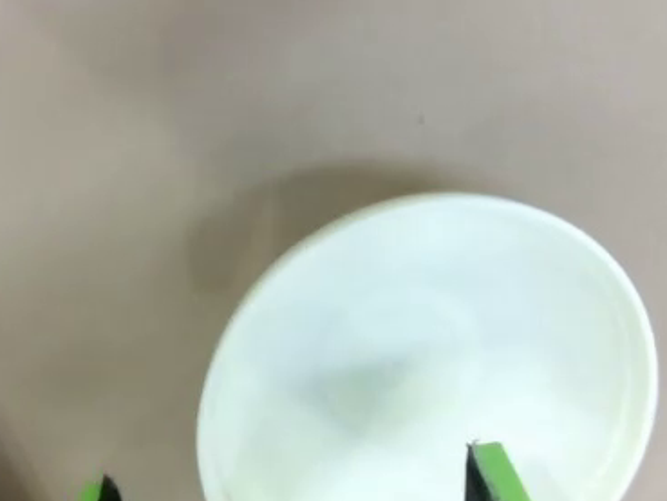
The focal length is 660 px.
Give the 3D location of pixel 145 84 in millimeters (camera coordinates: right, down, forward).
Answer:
(-49, -44, 163)

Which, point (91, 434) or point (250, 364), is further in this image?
point (91, 434)

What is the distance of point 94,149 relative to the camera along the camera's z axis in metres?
0.165

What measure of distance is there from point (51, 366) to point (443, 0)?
0.152 meters

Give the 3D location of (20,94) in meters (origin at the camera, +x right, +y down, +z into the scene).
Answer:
(-0.083, -0.042, 0.158)

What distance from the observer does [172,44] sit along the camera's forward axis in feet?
0.529

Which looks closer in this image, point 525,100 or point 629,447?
point 629,447

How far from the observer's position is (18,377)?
17.7 cm

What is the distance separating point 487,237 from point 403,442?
8.5cm

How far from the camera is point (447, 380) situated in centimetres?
19.0

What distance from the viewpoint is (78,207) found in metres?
0.168

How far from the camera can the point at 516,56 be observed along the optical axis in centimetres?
17.4

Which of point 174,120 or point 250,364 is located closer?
point 250,364

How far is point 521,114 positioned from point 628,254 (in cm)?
5.8

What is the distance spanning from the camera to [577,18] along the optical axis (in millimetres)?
174

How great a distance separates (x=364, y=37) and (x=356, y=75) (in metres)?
0.010

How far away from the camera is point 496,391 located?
18.9 centimetres

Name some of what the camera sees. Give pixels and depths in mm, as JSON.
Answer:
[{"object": "bowl", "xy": [425, 398], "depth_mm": 192}]
